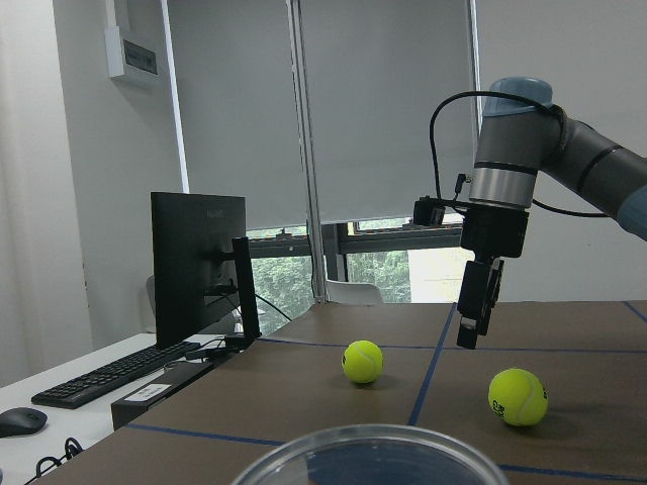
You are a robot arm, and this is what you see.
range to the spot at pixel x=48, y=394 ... 1.06 m
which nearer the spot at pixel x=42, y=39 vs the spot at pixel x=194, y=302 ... the spot at pixel x=194, y=302
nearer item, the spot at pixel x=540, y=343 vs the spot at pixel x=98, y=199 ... the spot at pixel x=540, y=343
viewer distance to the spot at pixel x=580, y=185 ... 0.56 m
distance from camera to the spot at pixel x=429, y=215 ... 0.58 m
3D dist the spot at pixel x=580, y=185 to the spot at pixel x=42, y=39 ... 2.27 m
